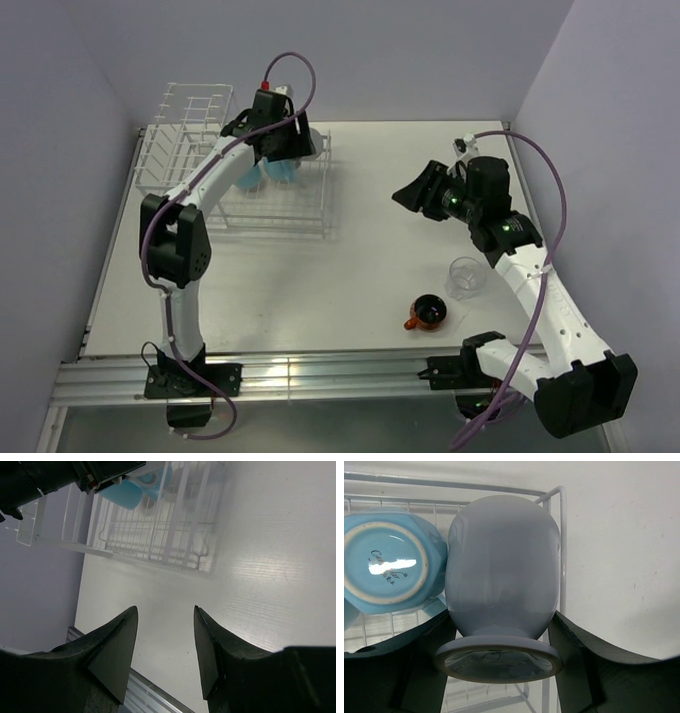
[request] What distance is the pale grey-blue mug at [501, 571] from the camera at?
[reply] Roughly 0.11 m.
[request] What distance is pixel [363, 501] from the camera at?
[reply] Roughly 0.24 m.
[request] What distance is pixel [383, 610] from the camera at?
[reply] Roughly 0.12 m.
[request] What distance is pixel [370, 633] from the camera at?
[reply] Roughly 0.26 m.
[request] What distance is pixel [652, 482] from the camera at?
[reply] Roughly 0.39 m.
[request] What distance is pixel [441, 527] from the camera at?
[reply] Roughly 0.27 m.
[request] depth of pixel [394, 627]
[reply] Roughly 0.26 m.
[request] Tell me how far into the scene pixel [590, 624] sits, measured from the camera.
[reply] Roughly 0.37 m.
